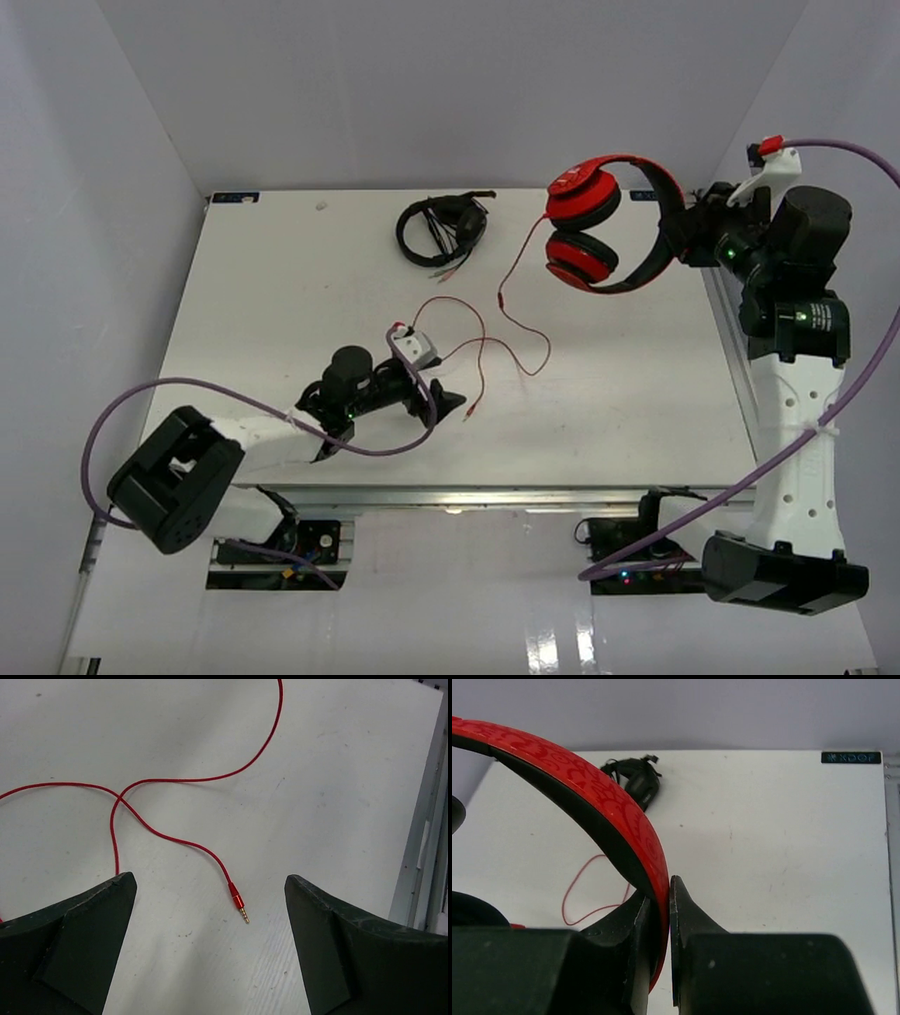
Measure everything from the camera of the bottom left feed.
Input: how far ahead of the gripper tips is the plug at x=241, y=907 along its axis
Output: 3.5 centimeters.
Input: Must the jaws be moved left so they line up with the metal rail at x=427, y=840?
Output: No.
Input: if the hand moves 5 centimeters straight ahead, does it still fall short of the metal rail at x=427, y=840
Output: Yes.
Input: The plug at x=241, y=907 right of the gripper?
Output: Yes.
